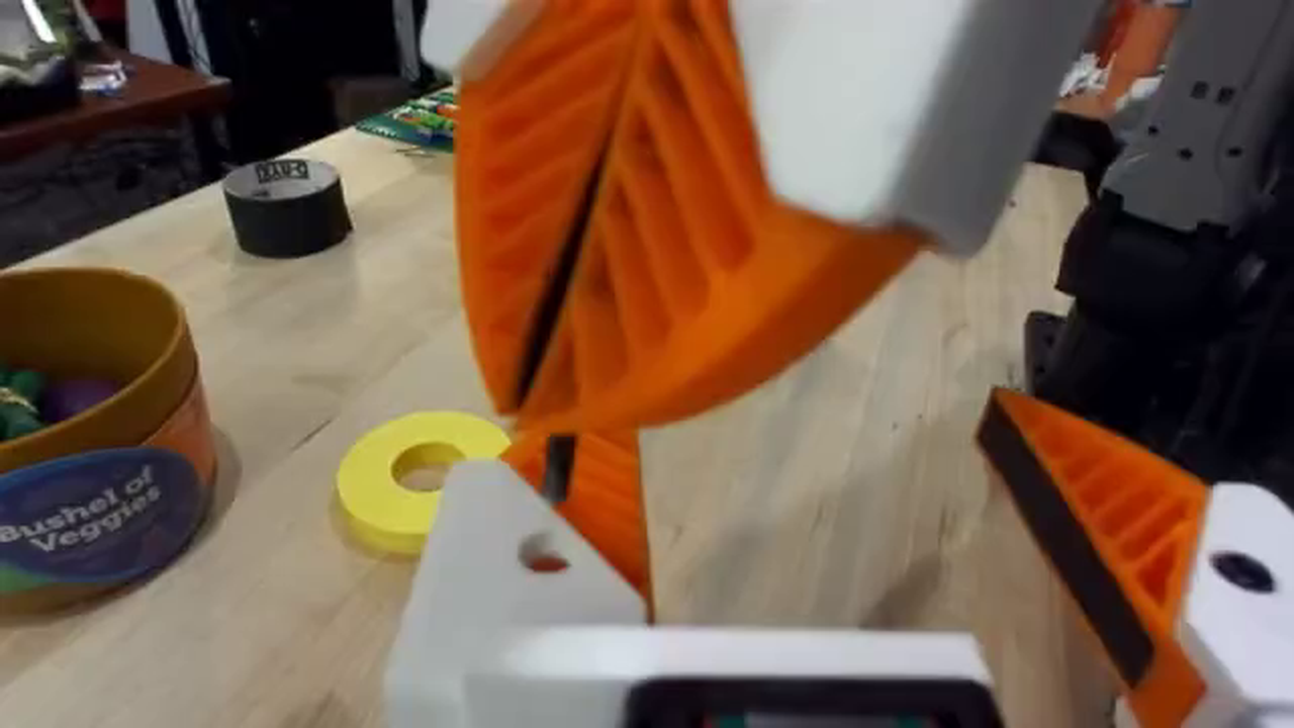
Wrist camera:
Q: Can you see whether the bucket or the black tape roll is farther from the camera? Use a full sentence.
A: Of the bucket and the black tape roll, the one with the larger depth is the black tape roll.
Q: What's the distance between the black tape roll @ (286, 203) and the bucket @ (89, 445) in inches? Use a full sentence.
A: The bucket lies at a distance from the black tape roll of about 12.6in.
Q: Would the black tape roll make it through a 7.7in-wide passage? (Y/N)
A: Y
